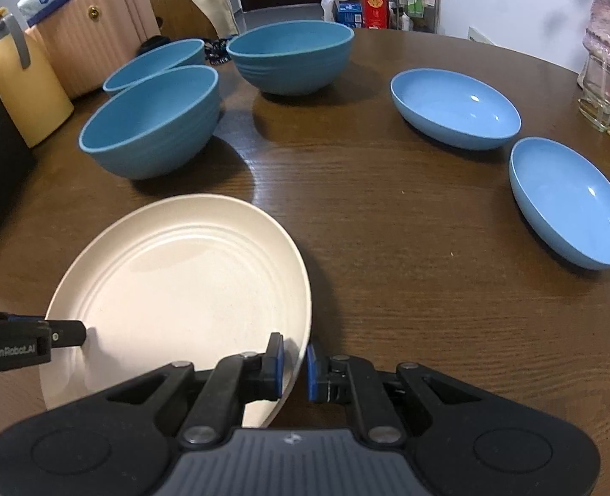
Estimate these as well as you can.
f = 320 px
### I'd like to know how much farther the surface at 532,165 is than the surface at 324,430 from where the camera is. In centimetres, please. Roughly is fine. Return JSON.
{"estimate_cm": 18}

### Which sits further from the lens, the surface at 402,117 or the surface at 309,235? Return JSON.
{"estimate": "surface at 402,117"}

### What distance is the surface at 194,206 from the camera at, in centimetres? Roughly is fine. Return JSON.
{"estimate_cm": 21}

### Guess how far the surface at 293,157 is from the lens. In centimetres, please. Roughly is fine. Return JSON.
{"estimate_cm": 29}

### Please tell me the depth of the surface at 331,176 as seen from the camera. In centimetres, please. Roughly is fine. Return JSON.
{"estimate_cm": 27}

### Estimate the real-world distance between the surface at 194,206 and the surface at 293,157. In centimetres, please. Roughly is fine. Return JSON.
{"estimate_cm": 12}

